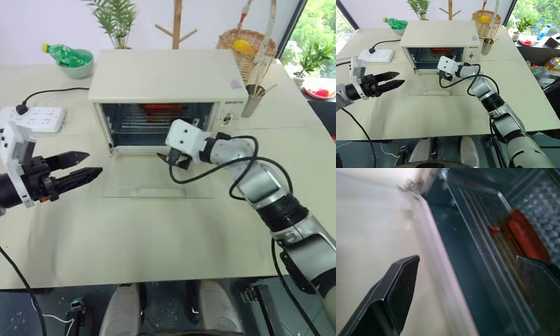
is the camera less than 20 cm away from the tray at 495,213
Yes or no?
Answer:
No.
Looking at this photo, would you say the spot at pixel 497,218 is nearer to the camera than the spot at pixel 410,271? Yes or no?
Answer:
No.
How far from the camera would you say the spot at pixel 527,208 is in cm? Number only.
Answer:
35
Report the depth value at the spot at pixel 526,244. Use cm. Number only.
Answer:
27
